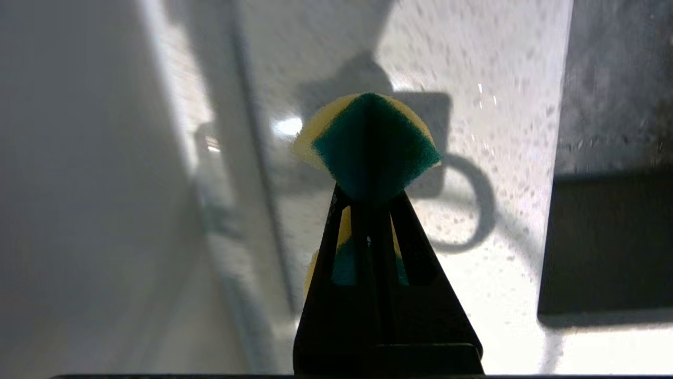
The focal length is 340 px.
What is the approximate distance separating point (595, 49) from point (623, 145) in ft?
0.385

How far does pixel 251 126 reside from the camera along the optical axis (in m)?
0.180

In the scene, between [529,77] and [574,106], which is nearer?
[529,77]

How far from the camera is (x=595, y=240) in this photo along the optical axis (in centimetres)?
29.9

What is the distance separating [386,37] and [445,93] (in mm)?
42

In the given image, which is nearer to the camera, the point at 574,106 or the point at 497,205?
the point at 497,205

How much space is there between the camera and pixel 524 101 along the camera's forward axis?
0.600ft

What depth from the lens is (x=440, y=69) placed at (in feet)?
0.577

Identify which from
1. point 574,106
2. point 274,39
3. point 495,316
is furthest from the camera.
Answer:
point 574,106

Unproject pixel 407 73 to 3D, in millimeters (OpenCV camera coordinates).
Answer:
(38, -62, 176)

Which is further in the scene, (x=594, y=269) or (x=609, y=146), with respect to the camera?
(x=609, y=146)

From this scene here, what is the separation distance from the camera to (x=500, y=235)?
0.212m

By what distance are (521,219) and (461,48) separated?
10.7 cm

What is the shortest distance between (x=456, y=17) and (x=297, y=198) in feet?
0.413

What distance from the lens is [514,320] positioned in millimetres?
227

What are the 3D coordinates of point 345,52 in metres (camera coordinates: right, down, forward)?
(0.005, -0.071, 0.171)

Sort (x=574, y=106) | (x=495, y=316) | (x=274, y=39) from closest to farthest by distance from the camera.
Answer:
(x=274, y=39)
(x=495, y=316)
(x=574, y=106)

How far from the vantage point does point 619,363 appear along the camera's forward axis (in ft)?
0.759

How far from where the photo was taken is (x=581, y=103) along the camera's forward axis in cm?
39.3

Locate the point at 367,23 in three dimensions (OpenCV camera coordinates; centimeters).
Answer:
(1.6, -8.4, 16.7)

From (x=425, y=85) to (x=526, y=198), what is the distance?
0.091m

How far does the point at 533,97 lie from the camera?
182mm

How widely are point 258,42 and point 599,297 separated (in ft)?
0.913
